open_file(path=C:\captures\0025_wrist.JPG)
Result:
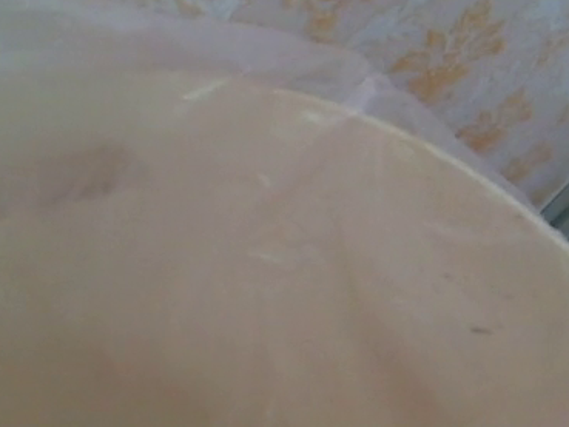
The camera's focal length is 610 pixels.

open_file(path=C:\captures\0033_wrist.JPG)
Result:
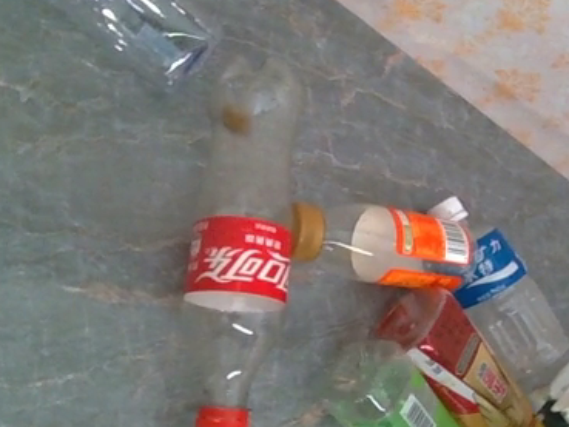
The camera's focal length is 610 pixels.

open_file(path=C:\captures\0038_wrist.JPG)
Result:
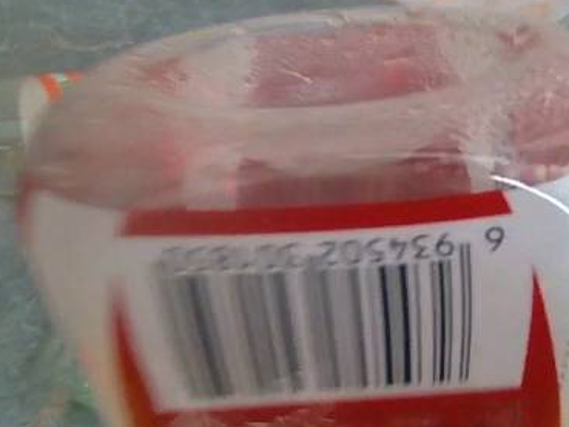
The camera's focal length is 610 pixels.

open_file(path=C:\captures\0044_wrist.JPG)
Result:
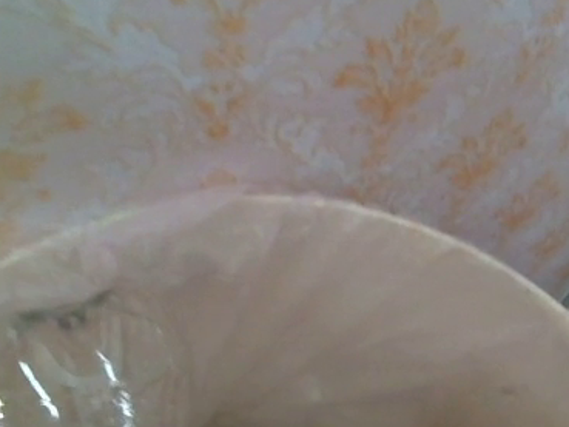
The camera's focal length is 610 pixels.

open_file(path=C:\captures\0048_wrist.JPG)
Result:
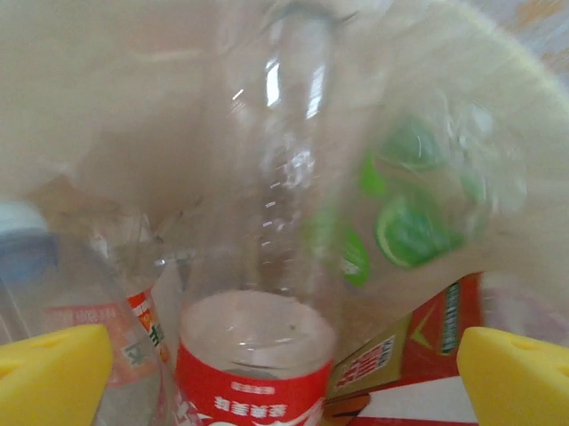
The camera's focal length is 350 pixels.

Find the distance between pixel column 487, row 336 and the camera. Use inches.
The distance from the camera to pixel column 487, row 336 is 3.3 inches.
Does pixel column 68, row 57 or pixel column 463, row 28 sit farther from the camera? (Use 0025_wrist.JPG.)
Of pixel column 68, row 57 and pixel column 463, row 28, the camera is farther from pixel column 463, row 28.
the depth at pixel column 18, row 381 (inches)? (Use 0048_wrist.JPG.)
Measured from the camera, pixel column 18, row 381 is 2.5 inches away.
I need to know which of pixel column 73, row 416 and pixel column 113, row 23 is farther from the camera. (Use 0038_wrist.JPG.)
Of the pair pixel column 73, row 416 and pixel column 113, row 23, the one farther out is pixel column 113, row 23.
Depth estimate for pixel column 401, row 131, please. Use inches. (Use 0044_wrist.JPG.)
The depth of pixel column 401, row 131 is 9.9 inches.
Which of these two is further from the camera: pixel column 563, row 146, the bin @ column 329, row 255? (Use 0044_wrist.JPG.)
Seen from the camera, of pixel column 563, row 146 and the bin @ column 329, row 255 the further one is pixel column 563, row 146.
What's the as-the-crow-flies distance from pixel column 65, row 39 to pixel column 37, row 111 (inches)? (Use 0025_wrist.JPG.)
Taking depth into account, pixel column 65, row 39 and pixel column 37, row 111 are 0.8 inches apart.
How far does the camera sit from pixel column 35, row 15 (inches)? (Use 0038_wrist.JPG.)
From the look of it, pixel column 35, row 15 is 15.0 inches from the camera.
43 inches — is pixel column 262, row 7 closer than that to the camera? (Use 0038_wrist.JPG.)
Yes
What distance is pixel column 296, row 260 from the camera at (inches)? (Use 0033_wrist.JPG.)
The distance between the lens and pixel column 296, row 260 is 17.5 inches.
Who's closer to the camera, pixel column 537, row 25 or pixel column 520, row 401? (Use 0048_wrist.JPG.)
Between pixel column 520, row 401 and pixel column 537, row 25, the nearer to the camera turns out to be pixel column 520, row 401.
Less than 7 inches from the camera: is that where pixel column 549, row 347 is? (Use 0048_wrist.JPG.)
Yes
